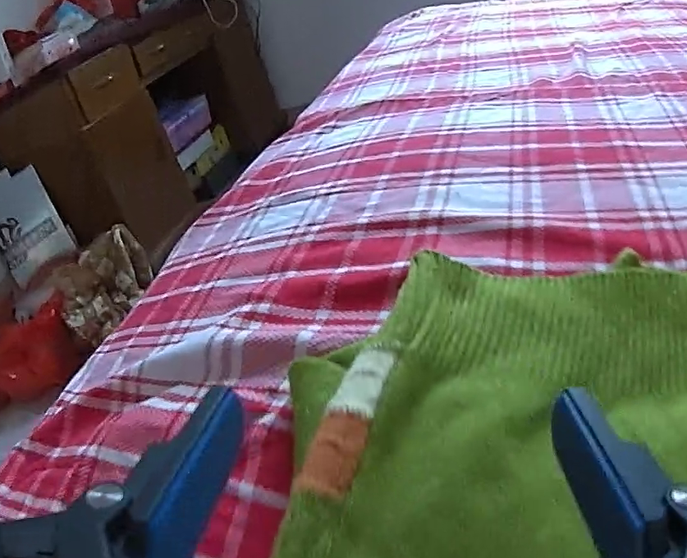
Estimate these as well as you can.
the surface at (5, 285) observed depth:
1.442 meters
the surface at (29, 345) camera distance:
1.208 meters
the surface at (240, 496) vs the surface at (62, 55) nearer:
the surface at (240, 496)
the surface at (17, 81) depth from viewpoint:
1.120 meters
